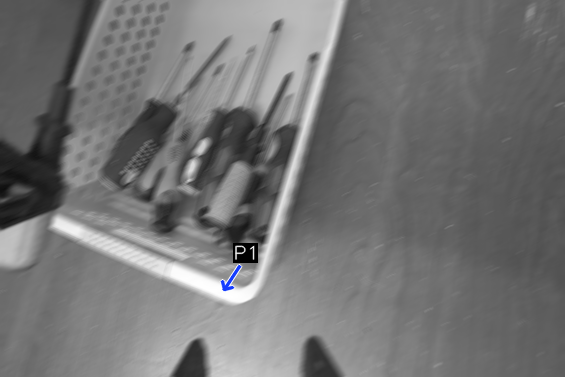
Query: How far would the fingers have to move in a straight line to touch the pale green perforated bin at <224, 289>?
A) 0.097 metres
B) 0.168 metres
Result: A
